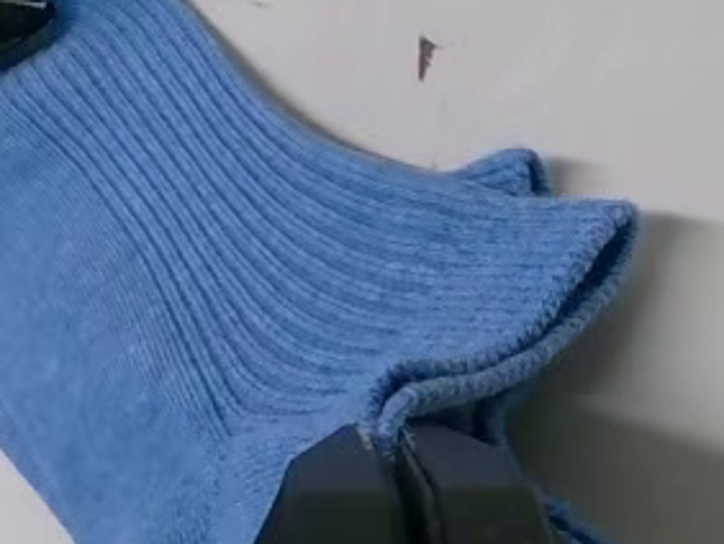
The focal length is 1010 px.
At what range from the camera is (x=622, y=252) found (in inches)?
4.91

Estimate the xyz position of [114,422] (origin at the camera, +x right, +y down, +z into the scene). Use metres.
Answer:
(-0.044, 0.027, 0.175)

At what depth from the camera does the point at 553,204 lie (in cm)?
13.0

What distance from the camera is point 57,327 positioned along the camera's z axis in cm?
19.1

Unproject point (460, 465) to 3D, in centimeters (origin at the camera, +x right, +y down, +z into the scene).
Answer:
(0.8, 1.6, 8.2)

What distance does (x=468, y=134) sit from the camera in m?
0.16

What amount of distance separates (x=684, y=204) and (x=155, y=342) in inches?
3.54

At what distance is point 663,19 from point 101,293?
107mm

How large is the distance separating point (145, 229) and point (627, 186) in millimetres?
88

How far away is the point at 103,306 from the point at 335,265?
0.06 m

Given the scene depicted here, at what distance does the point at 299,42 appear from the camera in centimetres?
19.4

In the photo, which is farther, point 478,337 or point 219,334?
point 219,334

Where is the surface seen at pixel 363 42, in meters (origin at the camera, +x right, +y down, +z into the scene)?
(0.000, -0.040, 0.182)

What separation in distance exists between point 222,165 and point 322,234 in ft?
0.10

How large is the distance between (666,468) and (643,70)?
55 mm

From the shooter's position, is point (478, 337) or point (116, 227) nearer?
point (478, 337)

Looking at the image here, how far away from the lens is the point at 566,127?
0.485 feet

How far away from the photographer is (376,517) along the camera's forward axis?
7.2cm

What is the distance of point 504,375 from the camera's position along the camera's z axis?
116mm

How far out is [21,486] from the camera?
218mm

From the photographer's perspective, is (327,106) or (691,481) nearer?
(691,481)
